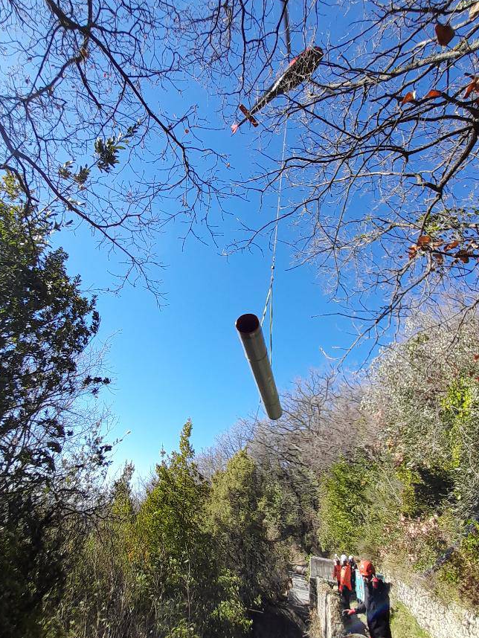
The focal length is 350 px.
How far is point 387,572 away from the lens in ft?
32.5

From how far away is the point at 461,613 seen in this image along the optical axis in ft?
19.1

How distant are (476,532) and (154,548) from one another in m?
6.90

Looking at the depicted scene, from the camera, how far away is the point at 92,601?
5410 millimetres

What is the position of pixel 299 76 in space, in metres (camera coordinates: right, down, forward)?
(0.39, -1.56, 2.17)

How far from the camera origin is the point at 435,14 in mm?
1980

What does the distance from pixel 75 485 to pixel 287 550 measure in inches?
714

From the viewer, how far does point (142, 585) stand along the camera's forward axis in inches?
297

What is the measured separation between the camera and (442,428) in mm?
6154

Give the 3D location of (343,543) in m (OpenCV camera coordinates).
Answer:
(3.87, 8.29, 13.54)

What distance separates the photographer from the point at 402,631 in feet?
26.9

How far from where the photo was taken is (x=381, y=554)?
10.4m

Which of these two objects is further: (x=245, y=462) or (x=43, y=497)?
(x=245, y=462)

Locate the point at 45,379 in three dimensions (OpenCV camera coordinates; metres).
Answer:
(-2.22, 0.68, 4.15)

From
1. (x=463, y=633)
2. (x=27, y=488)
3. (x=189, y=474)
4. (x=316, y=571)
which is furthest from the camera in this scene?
(x=316, y=571)

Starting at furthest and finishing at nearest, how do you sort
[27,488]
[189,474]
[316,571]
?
[316,571] → [189,474] → [27,488]

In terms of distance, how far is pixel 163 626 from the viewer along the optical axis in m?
7.59

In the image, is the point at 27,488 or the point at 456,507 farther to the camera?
the point at 456,507

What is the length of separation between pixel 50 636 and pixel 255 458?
22.5 metres

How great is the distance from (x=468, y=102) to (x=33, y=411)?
464 cm

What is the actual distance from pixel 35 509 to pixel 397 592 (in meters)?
9.47

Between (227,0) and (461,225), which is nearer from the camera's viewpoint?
(227,0)

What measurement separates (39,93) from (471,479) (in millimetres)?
7045
